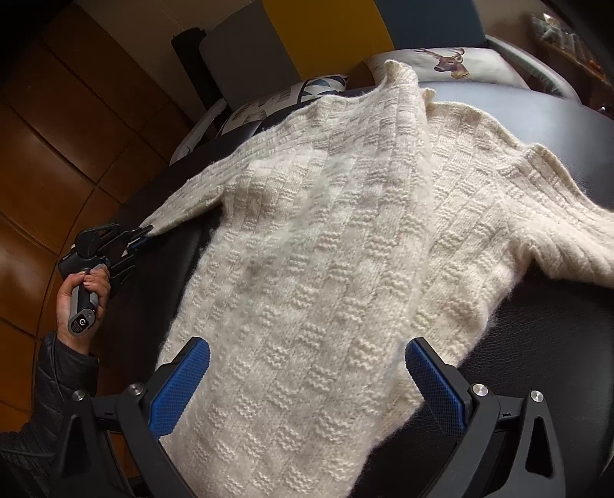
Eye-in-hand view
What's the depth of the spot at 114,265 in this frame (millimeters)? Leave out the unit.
281
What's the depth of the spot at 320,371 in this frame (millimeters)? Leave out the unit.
113
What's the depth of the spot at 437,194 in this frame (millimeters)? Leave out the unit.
159
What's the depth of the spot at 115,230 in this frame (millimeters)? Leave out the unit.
281
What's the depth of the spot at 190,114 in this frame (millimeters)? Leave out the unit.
1043
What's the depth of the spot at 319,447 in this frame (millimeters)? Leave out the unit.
90
